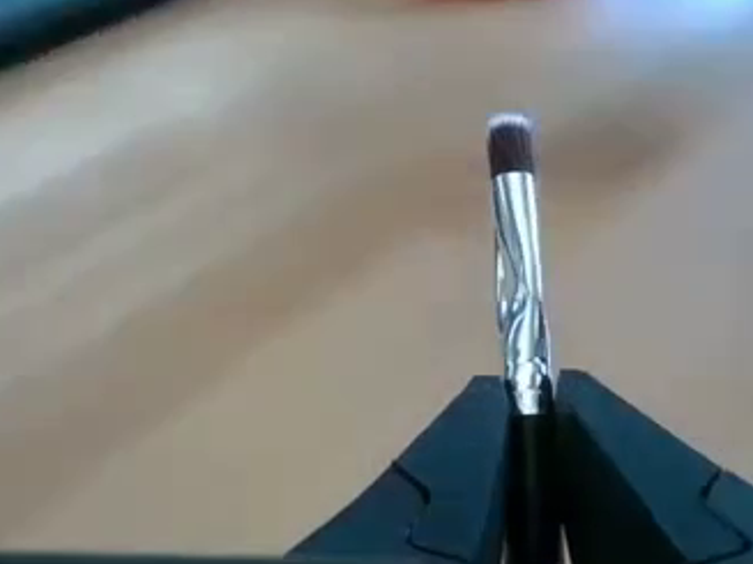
Quick check: is the makeup brush at <535, 542> more than 0.5 inches away from the fingertips on the gripper, as the crow flies? Answer yes or no. yes
If the silver ferrule at <530, 380> were slid to the makeup brush at <535, 542>, which way would it move in the image, down or up? down
